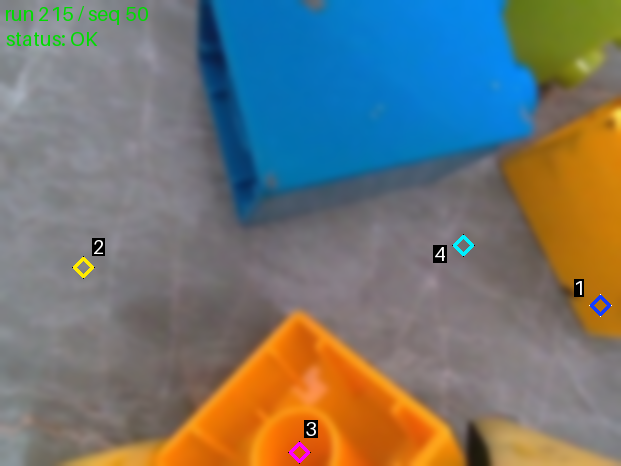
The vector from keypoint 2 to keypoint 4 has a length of 6.7 cm.
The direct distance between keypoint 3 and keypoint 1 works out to 6.0 cm.
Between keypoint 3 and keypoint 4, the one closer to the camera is keypoint 3.
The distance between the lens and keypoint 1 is 10.0 cm.
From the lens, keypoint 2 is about 9.1 cm away.
